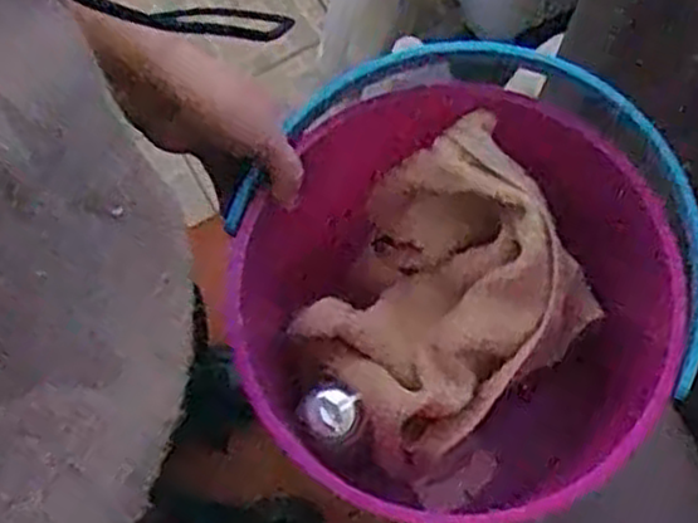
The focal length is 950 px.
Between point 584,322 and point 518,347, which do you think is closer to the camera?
point 518,347

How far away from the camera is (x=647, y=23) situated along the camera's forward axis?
1.058m

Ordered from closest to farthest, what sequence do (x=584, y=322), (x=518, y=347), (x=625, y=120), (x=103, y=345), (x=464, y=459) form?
(x=103, y=345) → (x=625, y=120) → (x=518, y=347) → (x=584, y=322) → (x=464, y=459)

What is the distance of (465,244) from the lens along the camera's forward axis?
643mm

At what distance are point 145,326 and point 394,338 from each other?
32.0 cm

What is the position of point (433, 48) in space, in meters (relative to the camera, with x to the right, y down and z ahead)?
(0.048, -0.121, 0.542)

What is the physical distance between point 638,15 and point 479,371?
1.995 feet

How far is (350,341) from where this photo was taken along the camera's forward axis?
644 millimetres

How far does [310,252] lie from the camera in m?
0.695

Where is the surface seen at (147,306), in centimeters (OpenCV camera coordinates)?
(-7.4, 1.6, 34.9)

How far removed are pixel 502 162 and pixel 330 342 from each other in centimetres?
17.1

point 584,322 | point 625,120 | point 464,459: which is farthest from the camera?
point 464,459

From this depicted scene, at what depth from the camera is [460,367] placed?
2.056 ft

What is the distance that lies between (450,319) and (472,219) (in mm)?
69

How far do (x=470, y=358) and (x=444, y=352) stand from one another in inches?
0.73

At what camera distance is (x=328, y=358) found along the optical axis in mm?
649

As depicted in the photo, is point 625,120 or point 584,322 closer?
point 625,120

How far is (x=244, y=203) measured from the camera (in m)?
0.557

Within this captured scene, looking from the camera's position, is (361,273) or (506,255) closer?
(506,255)

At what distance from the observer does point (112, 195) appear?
340mm

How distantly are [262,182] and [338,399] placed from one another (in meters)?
0.156

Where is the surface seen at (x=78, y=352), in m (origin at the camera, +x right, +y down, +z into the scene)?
(-0.086, 0.029, 0.304)

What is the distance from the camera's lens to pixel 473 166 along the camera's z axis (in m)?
0.576
